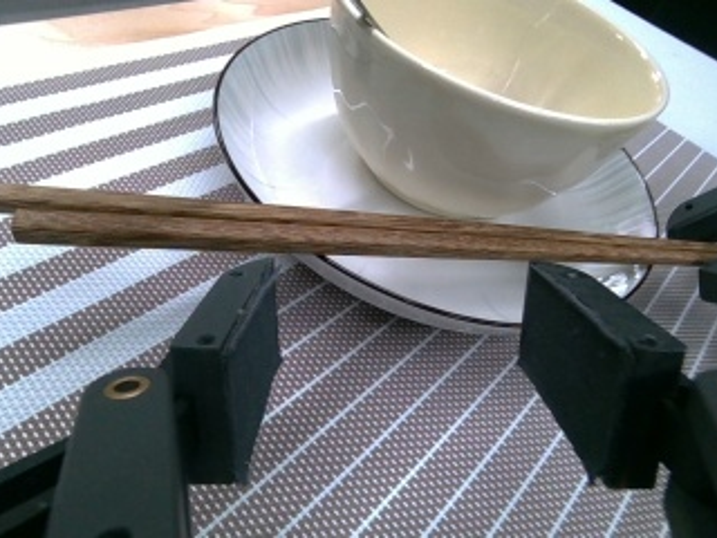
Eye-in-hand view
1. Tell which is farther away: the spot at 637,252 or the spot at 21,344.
the spot at 637,252
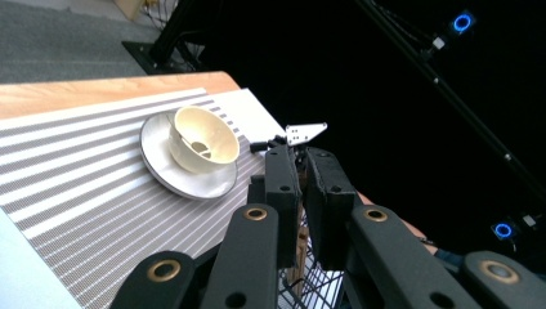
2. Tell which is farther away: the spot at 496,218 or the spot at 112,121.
the spot at 496,218
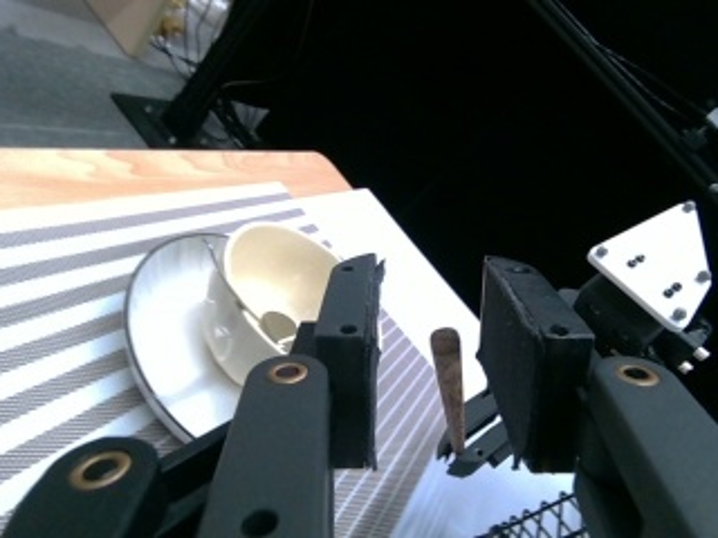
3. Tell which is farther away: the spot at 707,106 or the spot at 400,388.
the spot at 707,106
